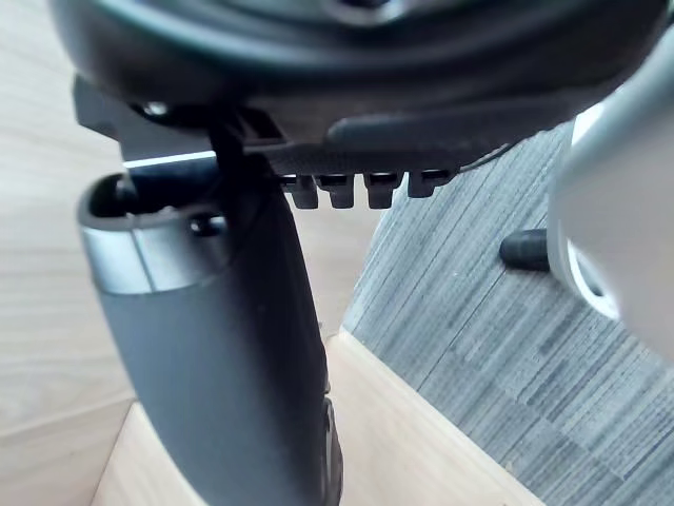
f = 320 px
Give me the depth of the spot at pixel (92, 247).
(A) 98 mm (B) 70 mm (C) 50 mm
C
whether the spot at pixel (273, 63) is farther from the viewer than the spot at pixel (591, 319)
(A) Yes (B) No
B
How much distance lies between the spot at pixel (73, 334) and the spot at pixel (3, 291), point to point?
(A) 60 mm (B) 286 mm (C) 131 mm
A
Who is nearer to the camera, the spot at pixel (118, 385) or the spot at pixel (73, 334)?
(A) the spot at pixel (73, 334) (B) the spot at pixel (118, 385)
A
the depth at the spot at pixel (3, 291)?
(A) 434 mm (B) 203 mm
B
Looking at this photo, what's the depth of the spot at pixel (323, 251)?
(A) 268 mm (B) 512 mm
B
